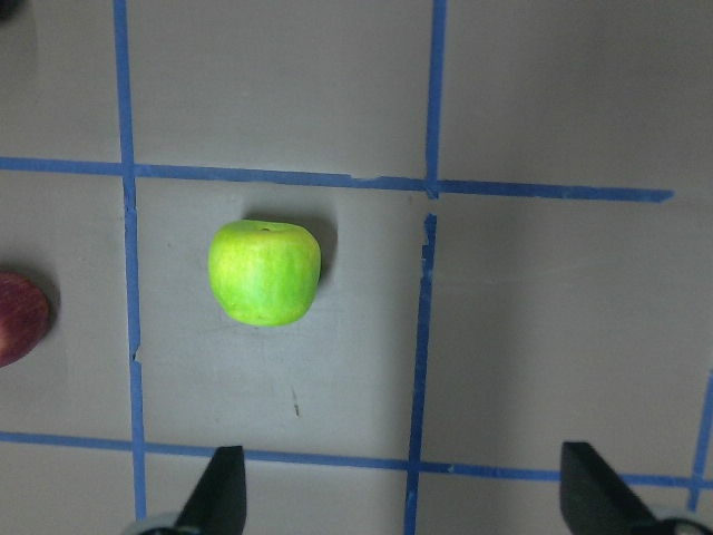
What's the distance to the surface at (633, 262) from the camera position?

16.1 inches

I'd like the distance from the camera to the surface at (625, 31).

14.8 inches

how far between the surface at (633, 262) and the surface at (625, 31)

6.8 inches

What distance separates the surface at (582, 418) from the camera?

17.2 inches

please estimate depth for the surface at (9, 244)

16.7 inches

